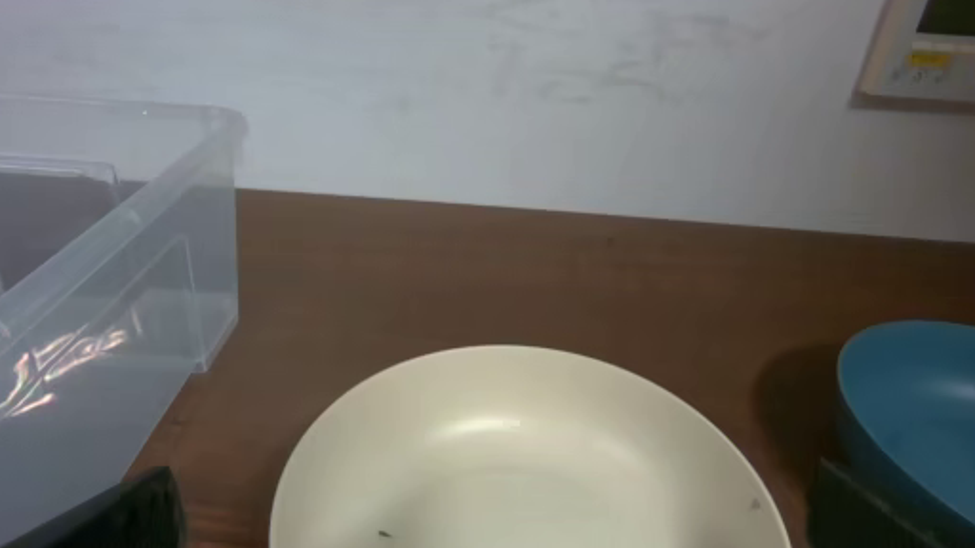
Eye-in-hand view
Would a 380 millimeters advance along the gripper axis leave the fingertips short of the level of the white bowl at x=513, y=488?
(A) Yes
(B) No
B
For the white bowl at x=513, y=488, the stationary target, which direction must the blue bowl at x=966, y=398 be moved horizontally in the image?
(A) left
(B) right
A
